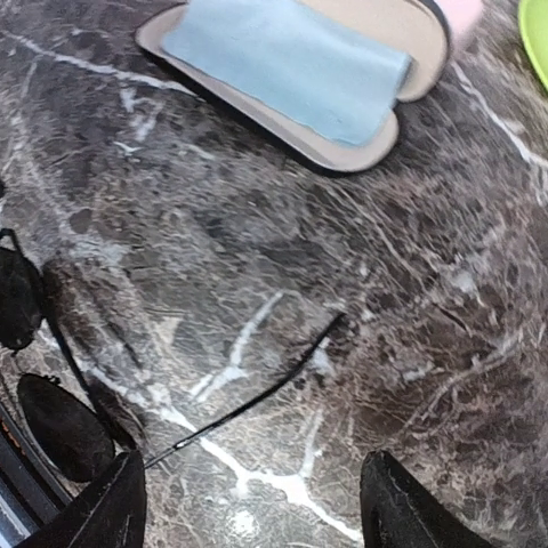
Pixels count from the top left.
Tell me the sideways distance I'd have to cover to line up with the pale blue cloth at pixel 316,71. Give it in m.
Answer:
About 0.032 meters to the right.
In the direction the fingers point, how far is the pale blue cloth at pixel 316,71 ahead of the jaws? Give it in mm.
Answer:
The pale blue cloth at pixel 316,71: 145 millimeters.
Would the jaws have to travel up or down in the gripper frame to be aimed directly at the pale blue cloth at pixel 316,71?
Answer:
Go up.
